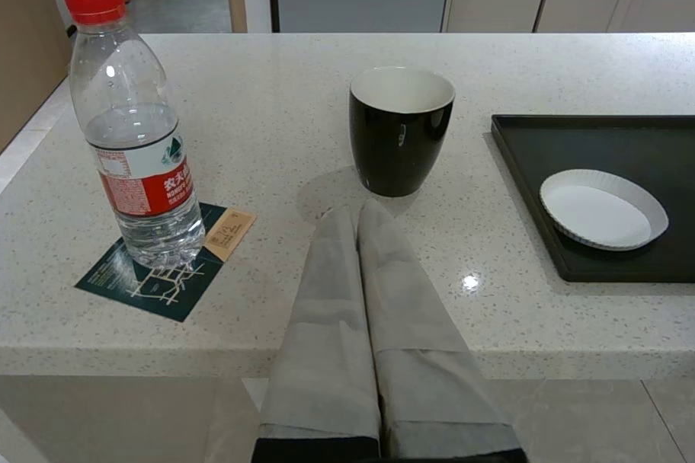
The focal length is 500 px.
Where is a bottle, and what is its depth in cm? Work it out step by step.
Location: (116, 77)
Edges: (85, 135), (173, 109)
Span in pixels = sqrt((173 - 85)**2 + (135 - 109)**2) = 92 px
Actual span ~ 5.9 cm
Depth = focal length * actual span / span in pixels = 500 * 5.9 / 92 = 32.1 cm
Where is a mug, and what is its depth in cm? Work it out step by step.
Location: (401, 96)
Edges: (401, 67), (401, 196)
Span in pixels = 196 - 67 = 129 px
Actual span ~ 12.3 cm
Depth = focal length * actual span / span in pixels = 500 * 12.3 / 129 = 47.7 cm
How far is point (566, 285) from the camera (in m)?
0.397
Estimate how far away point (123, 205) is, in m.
0.356
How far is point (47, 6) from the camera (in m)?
2.624
